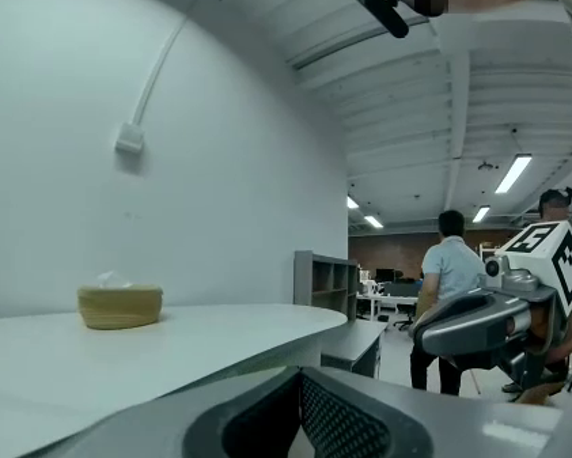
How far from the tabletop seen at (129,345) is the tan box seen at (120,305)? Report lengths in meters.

0.14 m

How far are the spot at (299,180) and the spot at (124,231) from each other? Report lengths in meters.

1.17 m

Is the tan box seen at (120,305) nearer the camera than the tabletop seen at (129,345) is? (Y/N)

N

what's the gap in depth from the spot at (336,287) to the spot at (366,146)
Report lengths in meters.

1.08 m

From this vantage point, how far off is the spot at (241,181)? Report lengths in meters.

1.06 m

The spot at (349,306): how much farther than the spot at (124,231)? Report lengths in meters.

1.27 m

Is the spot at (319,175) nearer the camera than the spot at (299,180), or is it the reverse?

The spot at (299,180)

